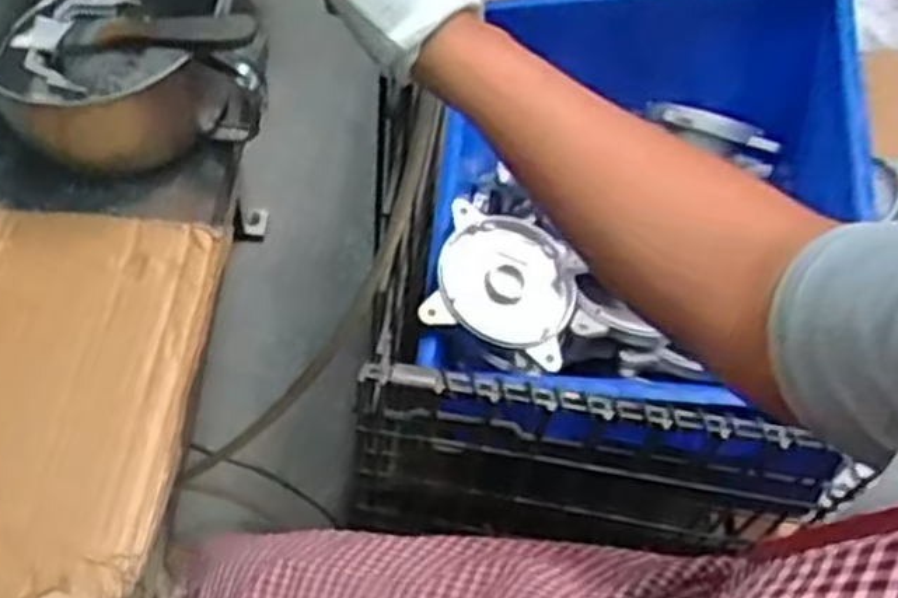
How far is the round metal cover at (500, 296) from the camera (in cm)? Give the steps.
Edge pixels: (437, 259), (577, 307)
Actual size ≈ 15.1 cm
Size in the image = √((577 - 437)² + (307 - 259)²) = 148 px
Focal length ≈ 970 px
Depth = focal length × actual size / size in the image = 970 × 15.1 / 148 = 99.0 cm
